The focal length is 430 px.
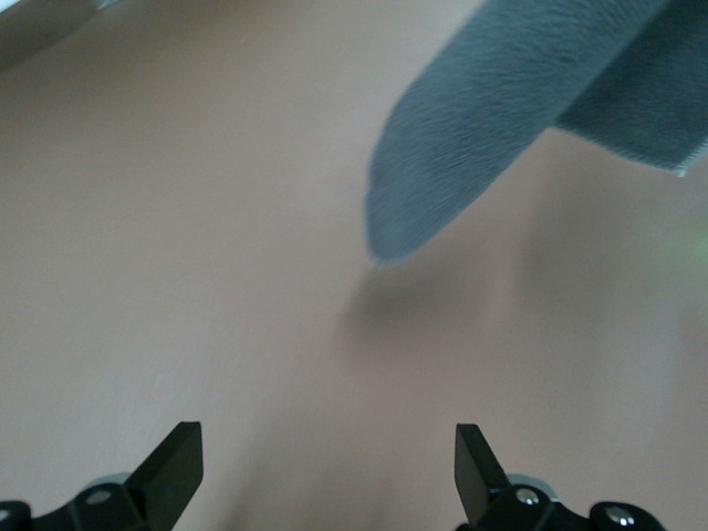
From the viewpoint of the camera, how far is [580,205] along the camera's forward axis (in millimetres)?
563

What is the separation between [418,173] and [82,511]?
184mm

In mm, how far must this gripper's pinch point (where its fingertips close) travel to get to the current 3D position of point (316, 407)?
186

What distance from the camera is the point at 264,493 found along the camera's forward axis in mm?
304

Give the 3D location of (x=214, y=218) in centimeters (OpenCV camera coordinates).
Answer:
(-12.9, -4.7, 38.5)

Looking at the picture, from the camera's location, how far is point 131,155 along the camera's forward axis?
385 millimetres

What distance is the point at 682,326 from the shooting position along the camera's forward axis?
1.719ft

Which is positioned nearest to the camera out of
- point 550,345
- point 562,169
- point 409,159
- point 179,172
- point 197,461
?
point 197,461

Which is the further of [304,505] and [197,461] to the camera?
[304,505]

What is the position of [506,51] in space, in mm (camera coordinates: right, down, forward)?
(63, -93, 181)

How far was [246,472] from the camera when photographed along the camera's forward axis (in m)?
0.306

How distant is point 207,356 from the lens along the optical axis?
0.332 meters

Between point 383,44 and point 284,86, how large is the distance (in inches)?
7.00

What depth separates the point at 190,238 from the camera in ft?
1.213

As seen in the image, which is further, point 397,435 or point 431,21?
point 431,21

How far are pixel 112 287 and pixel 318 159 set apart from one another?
232mm

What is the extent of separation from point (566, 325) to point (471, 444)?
38.4 cm

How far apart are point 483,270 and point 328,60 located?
318 millimetres

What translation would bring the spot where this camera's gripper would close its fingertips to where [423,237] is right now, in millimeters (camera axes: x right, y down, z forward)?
(47, -81, 77)

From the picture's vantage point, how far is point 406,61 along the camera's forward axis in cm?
57.7

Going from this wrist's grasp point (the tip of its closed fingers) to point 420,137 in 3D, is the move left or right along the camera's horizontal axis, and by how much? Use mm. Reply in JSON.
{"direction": "right", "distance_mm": 41}

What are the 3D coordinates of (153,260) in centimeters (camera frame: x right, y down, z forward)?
(-16.8, -0.8, 35.1)

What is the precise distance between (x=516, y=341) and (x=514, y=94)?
30.1 centimetres

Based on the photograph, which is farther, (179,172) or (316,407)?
(179,172)

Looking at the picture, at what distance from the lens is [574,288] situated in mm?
494

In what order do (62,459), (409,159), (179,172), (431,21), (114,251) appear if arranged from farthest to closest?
(431,21) → (179,172) → (114,251) → (62,459) → (409,159)

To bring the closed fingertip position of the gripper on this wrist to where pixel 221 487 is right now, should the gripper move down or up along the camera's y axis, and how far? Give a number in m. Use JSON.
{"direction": "down", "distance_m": 0.089}
